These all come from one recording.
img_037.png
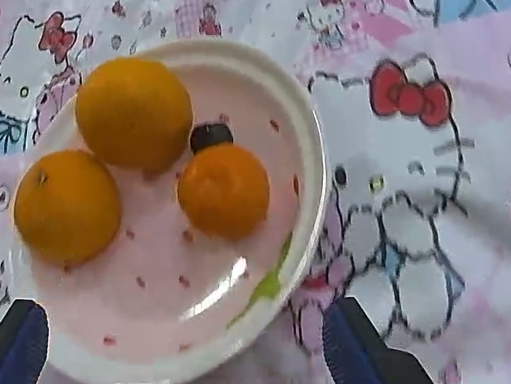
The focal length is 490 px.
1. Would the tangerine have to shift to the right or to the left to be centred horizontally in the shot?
right
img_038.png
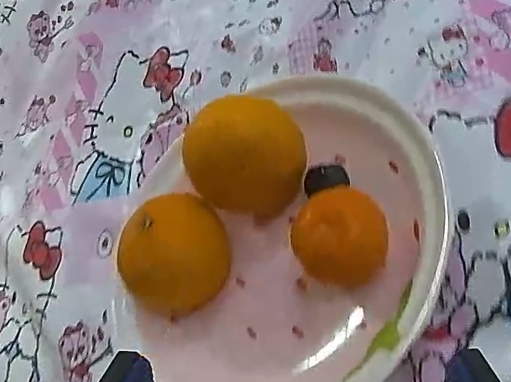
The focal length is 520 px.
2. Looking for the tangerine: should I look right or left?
left
